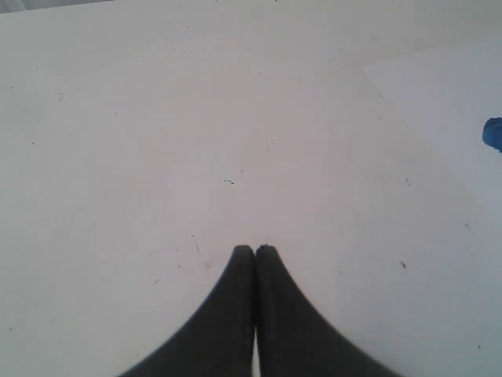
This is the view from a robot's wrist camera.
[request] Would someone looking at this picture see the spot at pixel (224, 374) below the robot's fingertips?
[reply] Yes.
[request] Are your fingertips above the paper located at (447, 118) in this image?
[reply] No.
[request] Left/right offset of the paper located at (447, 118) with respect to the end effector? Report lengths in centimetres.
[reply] Right: 16.4 cm.
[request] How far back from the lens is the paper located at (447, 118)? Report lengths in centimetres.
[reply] 32.8 cm.
